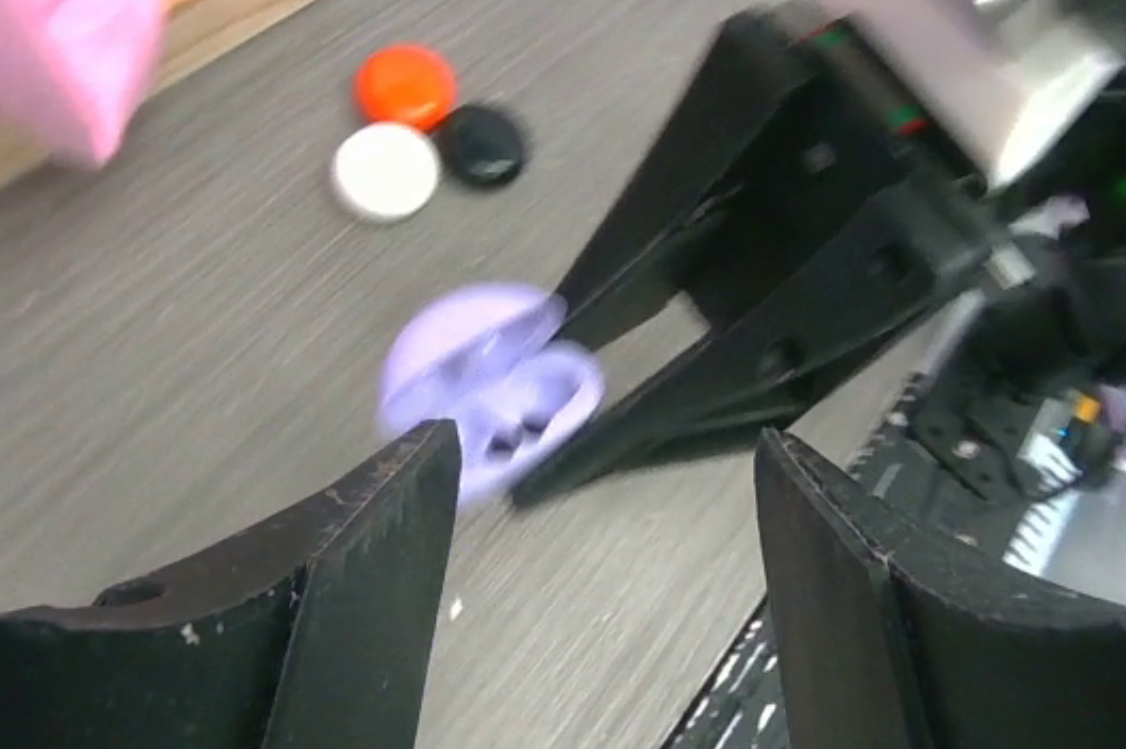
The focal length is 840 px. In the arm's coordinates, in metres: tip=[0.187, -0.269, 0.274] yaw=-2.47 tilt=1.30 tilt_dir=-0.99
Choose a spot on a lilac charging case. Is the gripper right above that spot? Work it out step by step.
Lilac charging case: at (475, 362)
Spot straight below the gripper: (523, 510)
Offset right in the image ~ -0.019 m
Offset up in the image ~ 0.026 m
Image right, in the arm's axes = (cos(yaw), sin(yaw)) = (cos(-2.47), sin(-2.47)) = (-0.783, -0.622)
Image up, in the arm's axes = (-sin(yaw), cos(yaw)) = (0.622, -0.783)
Move = offset right * image right + offset up * image up = -0.019 * (-0.783, -0.622) + 0.026 * (0.622, -0.783) = (0.031, -0.009) m
Goal = tip + move = (0.187, -0.269) + (0.031, -0.009) = (0.218, -0.278) m
Length of the move = sqrt(0.031**2 + (-0.009)**2) = 0.032 m
Lined up (within 0.02 m)? 0.032 >= 0.02, so no
